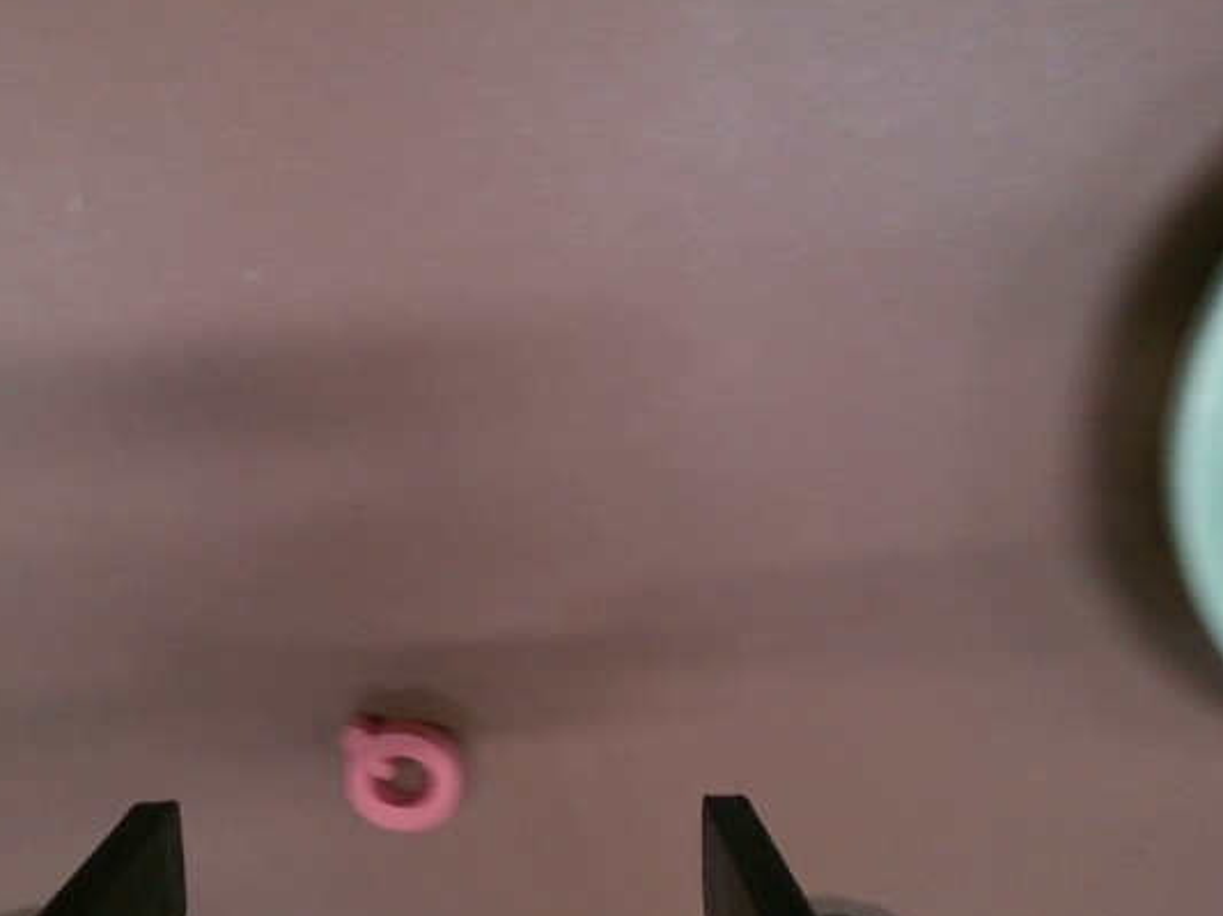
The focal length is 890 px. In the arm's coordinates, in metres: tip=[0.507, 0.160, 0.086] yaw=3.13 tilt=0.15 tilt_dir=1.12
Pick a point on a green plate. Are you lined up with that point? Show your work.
Green plate: at (1196, 556)
Spot straight below the gripper: (478, 625)
Error right in the image ≈ 0.174 m
Error up in the image ≈ 0.029 m
Image right, in the arm's axes = (cos(yaw), sin(yaw)) = (cos(3.13), sin(3.13)) = (-1.000, 0.012)
Image up, in the arm's axes = (-sin(yaw), cos(yaw)) = (-0.012, -1.000)
Move = error right * image right + error up * image up = 0.174 * (-1.000, 0.012) + 0.029 * (-0.012, -1.000) = (-0.174, -0.027) m
Goal = tip + move = (0.507, 0.160) + (-0.174, -0.027) = (0.333, 0.133) m
Distance to move = sqrt((-0.174)^2 + (-0.027)^2) = 0.176 m
Lined up (within 0.02 m)? 0.176 >= 0.02, so no
